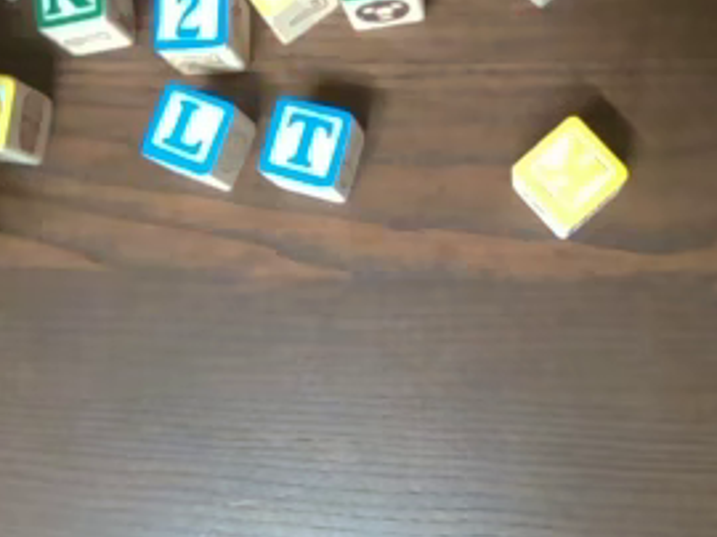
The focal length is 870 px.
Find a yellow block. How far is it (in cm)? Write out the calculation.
Position in the image: (569, 174)
Edges: (535, 208), (603, 144)
Span in the image = sqrt((603 - 535)**2 + (208 - 144)**2) = 93 px
Physical span ~ 3.2 cm
Depth = focal length * physical span / span in the image = 870 * 3.2 / 93 = 29.9 cm
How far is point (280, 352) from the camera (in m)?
0.345
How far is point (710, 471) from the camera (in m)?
0.315
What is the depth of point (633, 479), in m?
0.319
